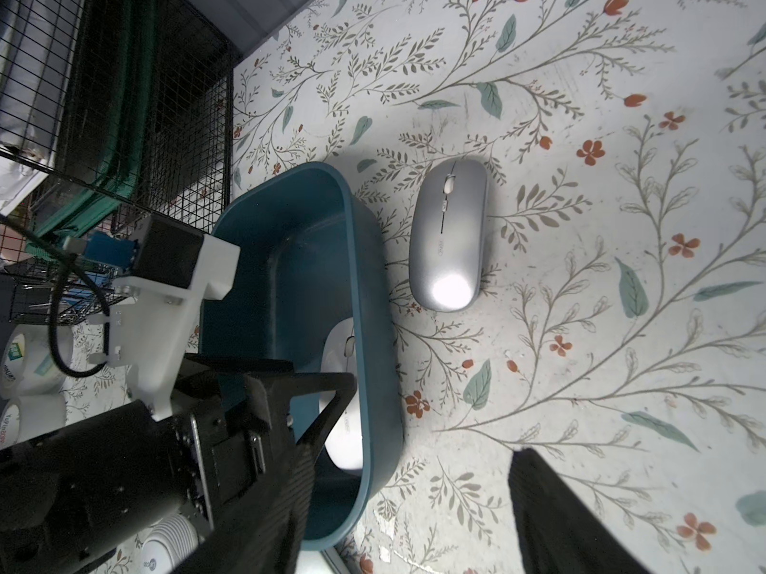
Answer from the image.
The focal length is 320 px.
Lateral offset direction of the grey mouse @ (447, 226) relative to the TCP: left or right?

right

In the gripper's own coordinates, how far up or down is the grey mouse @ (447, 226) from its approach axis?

0.017 meters up

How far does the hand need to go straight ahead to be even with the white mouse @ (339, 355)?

about 0.139 meters

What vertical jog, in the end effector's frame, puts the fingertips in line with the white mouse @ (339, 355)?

0.074 meters down

